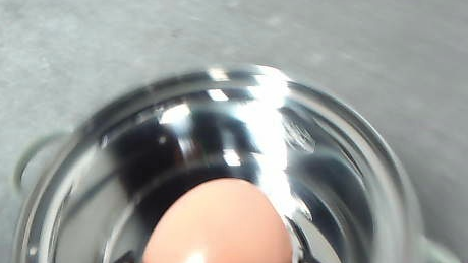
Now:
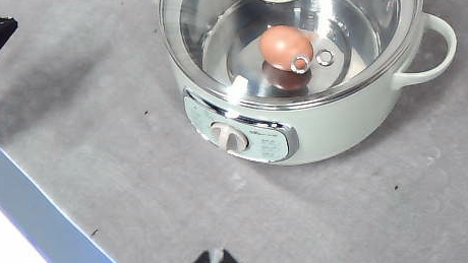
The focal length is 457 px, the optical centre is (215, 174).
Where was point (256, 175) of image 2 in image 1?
out of view
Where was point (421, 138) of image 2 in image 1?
out of view
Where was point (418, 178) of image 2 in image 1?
out of view
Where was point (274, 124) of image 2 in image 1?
out of view
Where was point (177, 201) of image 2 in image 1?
out of view
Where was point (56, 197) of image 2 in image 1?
out of view
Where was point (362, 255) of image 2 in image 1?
out of view
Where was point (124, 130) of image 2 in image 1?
out of view
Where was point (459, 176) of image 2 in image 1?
out of view
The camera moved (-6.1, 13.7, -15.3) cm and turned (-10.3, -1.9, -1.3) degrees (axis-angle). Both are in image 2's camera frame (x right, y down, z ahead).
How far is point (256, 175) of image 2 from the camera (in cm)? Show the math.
Match in image 1: out of view, so can't triangulate
Depth by eye ≈ 51.0 cm
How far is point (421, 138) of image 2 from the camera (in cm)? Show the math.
Match in image 1: out of view, so can't triangulate
Depth by eye ≈ 49.5 cm
